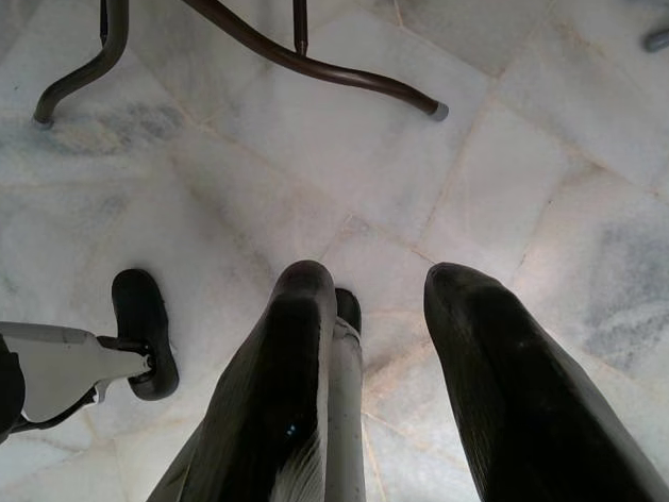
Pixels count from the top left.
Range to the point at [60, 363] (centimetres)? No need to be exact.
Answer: Its depth is about 39 cm.
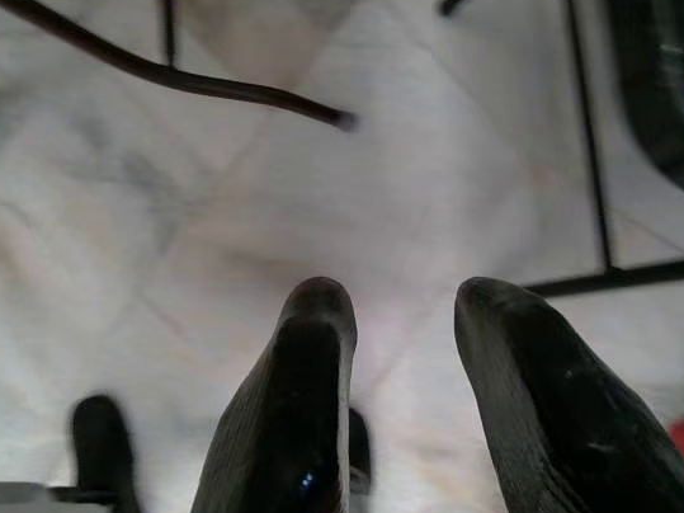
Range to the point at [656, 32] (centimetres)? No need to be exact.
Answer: Its depth is about 28 cm.
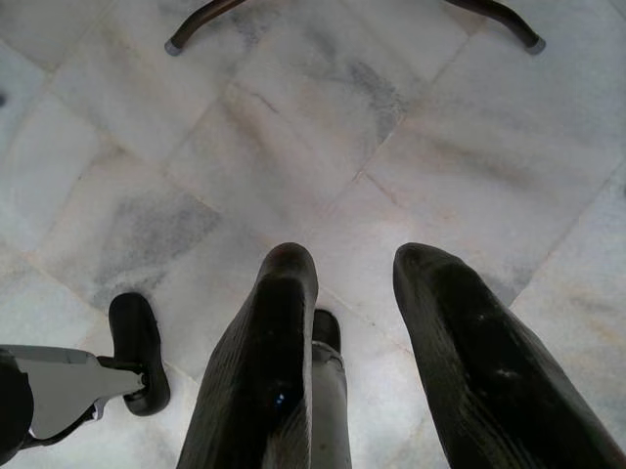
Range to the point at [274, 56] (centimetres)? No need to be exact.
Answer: Its depth is about 70 cm.
